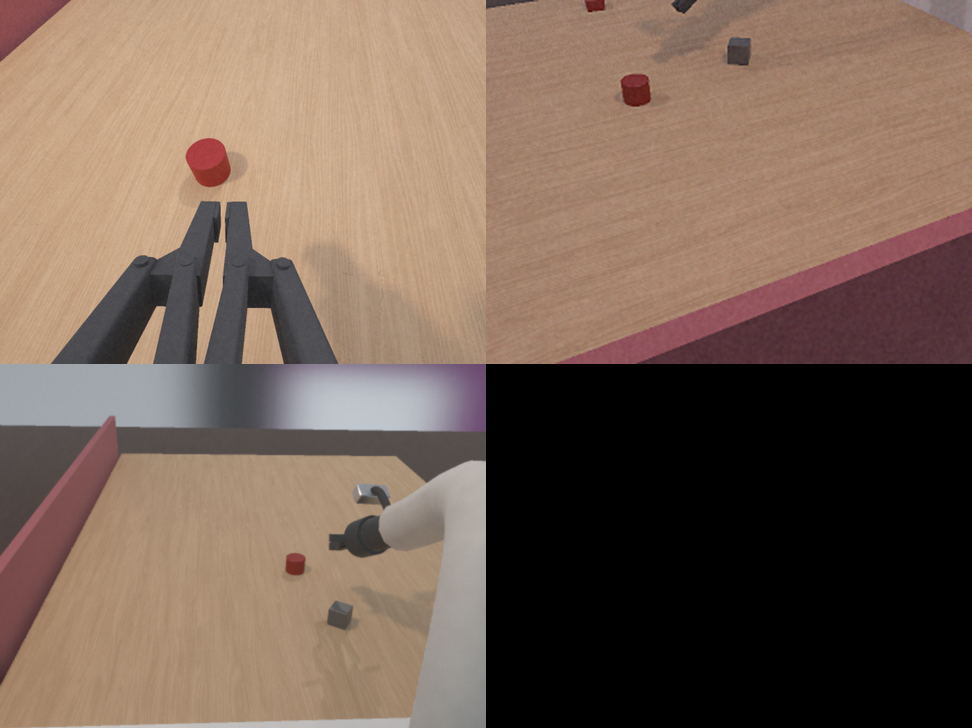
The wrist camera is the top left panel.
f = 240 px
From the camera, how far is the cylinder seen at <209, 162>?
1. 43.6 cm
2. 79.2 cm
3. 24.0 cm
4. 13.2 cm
3
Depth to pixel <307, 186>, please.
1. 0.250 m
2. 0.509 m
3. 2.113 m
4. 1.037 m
1
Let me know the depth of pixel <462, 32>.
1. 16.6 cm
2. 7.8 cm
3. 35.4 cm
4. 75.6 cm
3
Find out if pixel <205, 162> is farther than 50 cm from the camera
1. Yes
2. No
2
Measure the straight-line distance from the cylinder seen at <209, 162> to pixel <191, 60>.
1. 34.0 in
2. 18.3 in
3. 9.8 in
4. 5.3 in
3
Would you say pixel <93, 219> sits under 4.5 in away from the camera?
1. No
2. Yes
1
